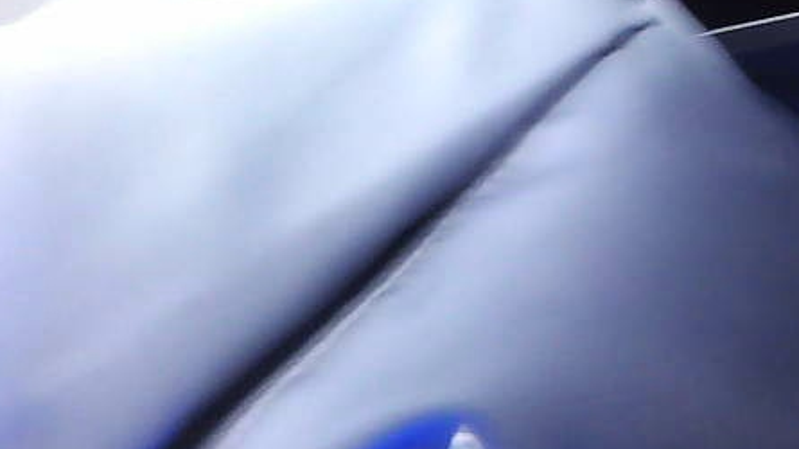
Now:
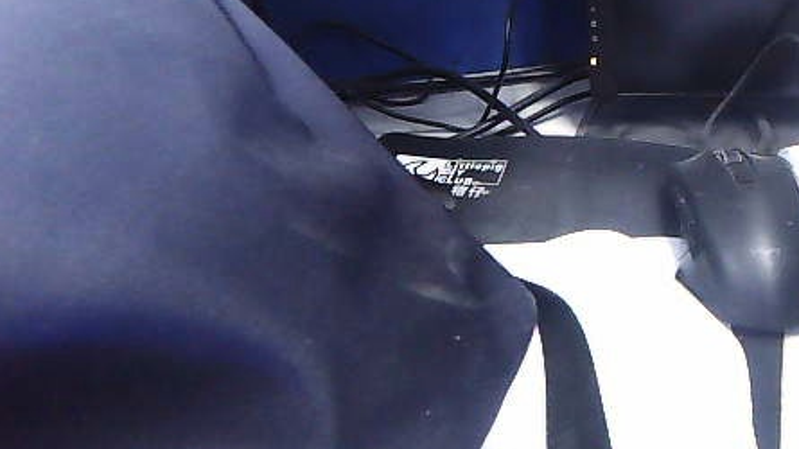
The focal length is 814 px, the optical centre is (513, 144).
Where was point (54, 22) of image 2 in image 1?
[709, 169]
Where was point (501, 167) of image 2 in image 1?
out of view
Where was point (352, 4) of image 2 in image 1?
[786, 52]
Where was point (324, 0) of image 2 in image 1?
[756, 52]
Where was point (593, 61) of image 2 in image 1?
out of view
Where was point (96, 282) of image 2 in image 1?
out of view
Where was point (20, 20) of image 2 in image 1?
[686, 172]
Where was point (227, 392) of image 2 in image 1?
out of view
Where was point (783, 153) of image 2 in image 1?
out of view
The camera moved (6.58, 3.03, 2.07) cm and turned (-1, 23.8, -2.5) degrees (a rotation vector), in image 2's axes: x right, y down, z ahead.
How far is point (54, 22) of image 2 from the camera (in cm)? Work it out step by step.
Same point in image 1: (709, 169)
Lens distortion: small
With the camera's turn undone = (709, 169) rotated by (1, -23.8, 2.5) degrees = (365, 155)
Parallax in x = 365 − 54 = 311 px
Pixels from centre = 365 − 513 = -148 px
Depth = (focal length × move right − pixels from centre × move ahead) / parallax = (814 × 6.58 − (-148) × 2.07) / 311 = (5356.12 − (-306.36)) / 311 = 5662.48 / 311 = 18.2 cm
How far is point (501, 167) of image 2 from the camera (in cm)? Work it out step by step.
Same point in image 1: out of view, so can't triangulate
Depth ≈ 49.4 cm
